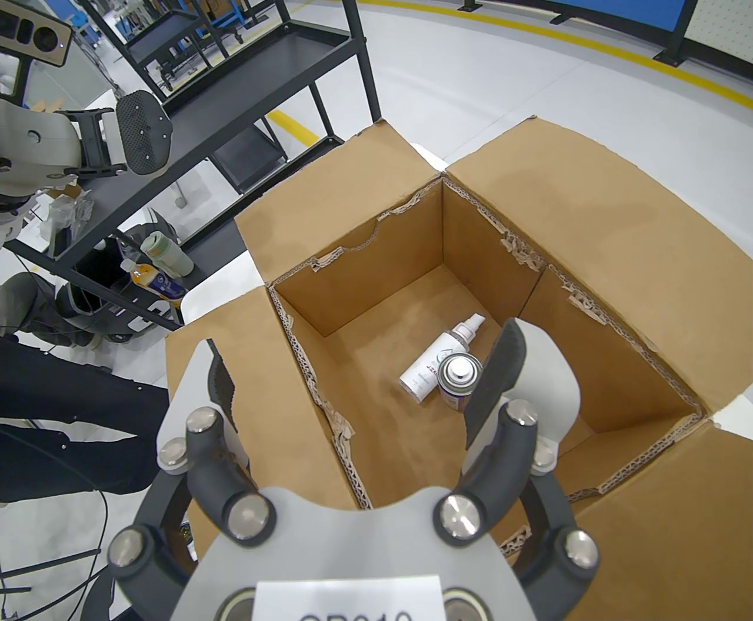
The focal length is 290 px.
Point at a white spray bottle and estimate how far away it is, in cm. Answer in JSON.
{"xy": [419, 380], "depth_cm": 33.1}
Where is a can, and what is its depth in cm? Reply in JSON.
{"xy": [459, 374], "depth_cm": 26.3}
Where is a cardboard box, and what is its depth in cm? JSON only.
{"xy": [372, 251], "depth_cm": 34.7}
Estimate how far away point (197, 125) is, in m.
0.56
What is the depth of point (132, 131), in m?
0.20
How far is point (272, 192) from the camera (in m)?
0.35
